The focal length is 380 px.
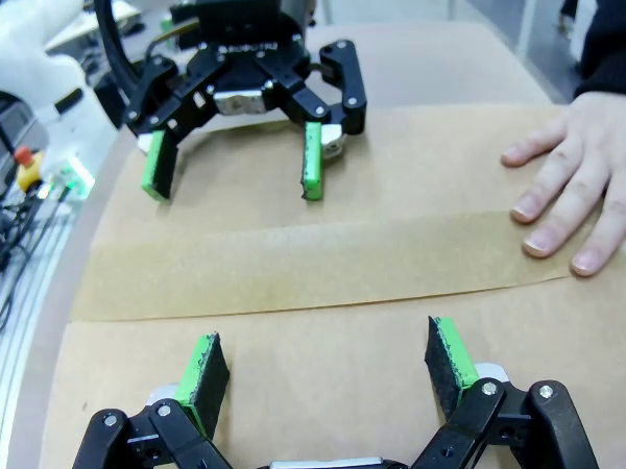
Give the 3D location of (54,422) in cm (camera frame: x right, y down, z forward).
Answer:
(-11.7, 8.4, 12.8)

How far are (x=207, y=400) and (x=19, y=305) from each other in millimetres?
582

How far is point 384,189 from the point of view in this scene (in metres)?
0.203

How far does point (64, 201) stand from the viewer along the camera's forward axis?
1.891ft

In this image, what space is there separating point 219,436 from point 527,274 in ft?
0.499

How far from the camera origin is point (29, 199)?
60.3cm

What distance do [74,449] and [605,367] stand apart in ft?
0.741

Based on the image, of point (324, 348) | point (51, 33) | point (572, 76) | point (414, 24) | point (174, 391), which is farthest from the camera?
point (572, 76)

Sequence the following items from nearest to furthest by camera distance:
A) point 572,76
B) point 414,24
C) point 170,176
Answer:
point 170,176
point 414,24
point 572,76

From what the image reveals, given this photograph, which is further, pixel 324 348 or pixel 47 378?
pixel 47 378

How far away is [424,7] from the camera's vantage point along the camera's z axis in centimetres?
263.1

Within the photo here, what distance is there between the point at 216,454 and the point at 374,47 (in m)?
0.589

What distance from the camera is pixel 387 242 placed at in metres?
0.182

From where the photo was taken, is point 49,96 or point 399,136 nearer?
point 399,136

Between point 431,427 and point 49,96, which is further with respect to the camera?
point 49,96

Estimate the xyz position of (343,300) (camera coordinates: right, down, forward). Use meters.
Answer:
(0.014, 0.029, 0.166)

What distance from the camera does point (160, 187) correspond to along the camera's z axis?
204 millimetres

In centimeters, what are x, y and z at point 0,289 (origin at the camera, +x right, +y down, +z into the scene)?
(-55.6, 9.1, 50.7)

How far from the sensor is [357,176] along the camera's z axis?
21.1 centimetres

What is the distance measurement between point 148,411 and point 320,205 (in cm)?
13.7

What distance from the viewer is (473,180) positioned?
199 mm

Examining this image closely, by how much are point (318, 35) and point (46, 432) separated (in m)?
0.641

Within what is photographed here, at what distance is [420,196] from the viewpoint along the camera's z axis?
19.7cm
